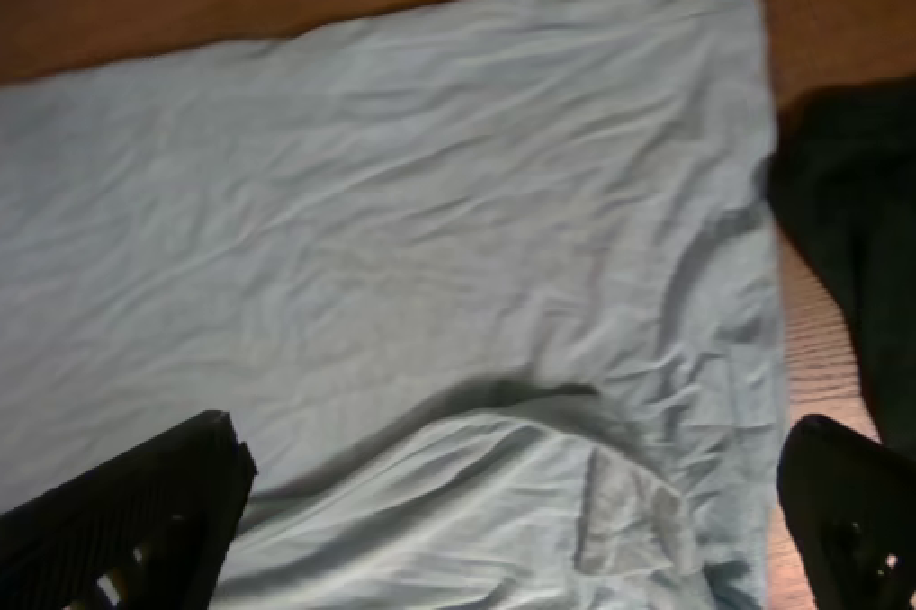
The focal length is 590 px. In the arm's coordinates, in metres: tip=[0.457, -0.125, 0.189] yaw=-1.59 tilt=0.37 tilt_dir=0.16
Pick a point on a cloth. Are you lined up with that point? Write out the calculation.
Cloth: pixel (326, 224)
Spot straight below the gripper: (539, 328)
Gap right in the picture ≈ -0.106 m
Gap up in the picture ≈ 0.052 m
Picture right, in the arm's axes = (cos(yaw), sin(yaw)) = (cos(-1.59), sin(-1.59)) = (-0.019, -1.000)
Picture up, in the arm's axes = (-sin(yaw), cos(yaw)) = (1.000, -0.019)
Move = gap right · picture right + gap up · picture up = -0.106 · (-0.019, -1.000) + 0.052 · (1.000, -0.019) = (0.054, 0.105) m
Target = tip + move = (0.457, -0.125) + (0.054, 0.105) = (0.511, -0.020) m
Distance to move = √(0.054² + 0.105²) = 0.118 m
Lined up (within 0.02 m)? 0.118 ≥ 0.02, so no
